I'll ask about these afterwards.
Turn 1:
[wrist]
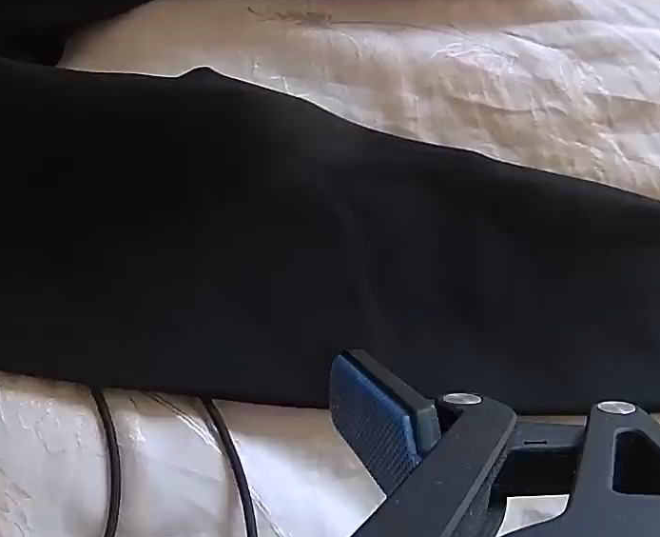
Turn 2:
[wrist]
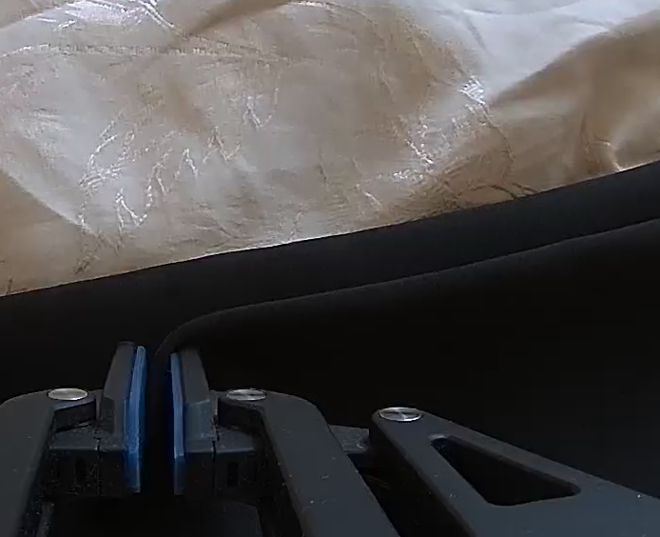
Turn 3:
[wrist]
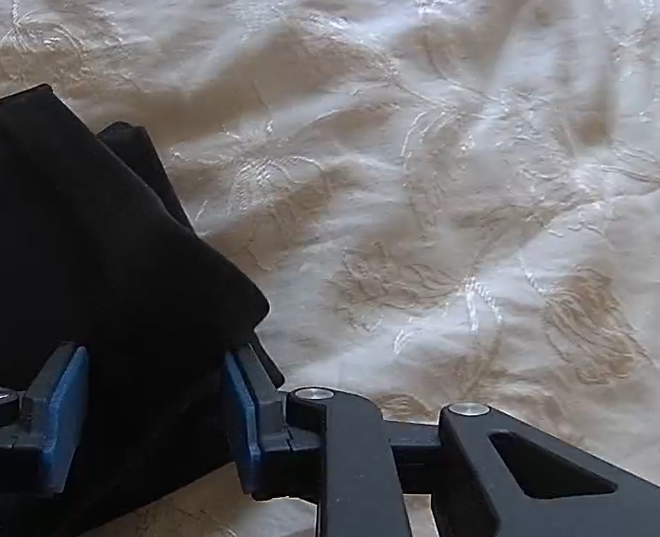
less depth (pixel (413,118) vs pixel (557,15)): Pixel (413,118)
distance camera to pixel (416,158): 31.0 cm
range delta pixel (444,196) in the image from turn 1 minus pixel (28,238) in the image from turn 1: 5.0 cm
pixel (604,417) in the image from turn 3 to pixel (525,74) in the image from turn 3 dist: 18.6 cm
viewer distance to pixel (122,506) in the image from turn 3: 18.8 cm
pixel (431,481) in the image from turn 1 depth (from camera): 8.5 cm
